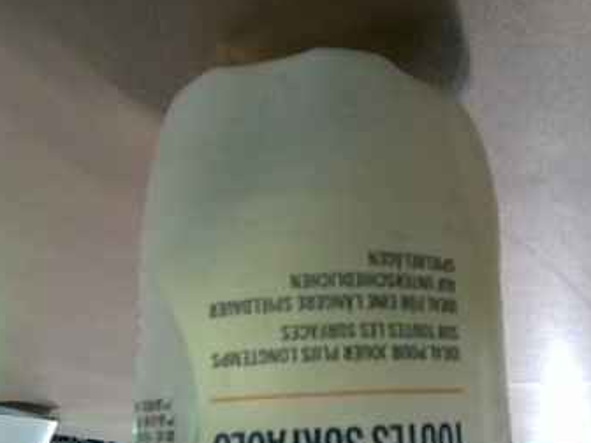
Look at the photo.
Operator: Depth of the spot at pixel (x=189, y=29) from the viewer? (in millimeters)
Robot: ~137 mm.
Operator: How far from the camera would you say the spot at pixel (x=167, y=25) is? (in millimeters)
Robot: ~137 mm.
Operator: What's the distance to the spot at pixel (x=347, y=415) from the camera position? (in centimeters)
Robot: ~10.5 cm.
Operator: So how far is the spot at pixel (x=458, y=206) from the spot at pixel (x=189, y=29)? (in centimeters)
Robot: ~6.2 cm.
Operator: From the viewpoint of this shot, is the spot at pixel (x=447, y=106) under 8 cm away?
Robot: No.
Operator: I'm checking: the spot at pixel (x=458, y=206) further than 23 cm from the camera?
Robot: No.
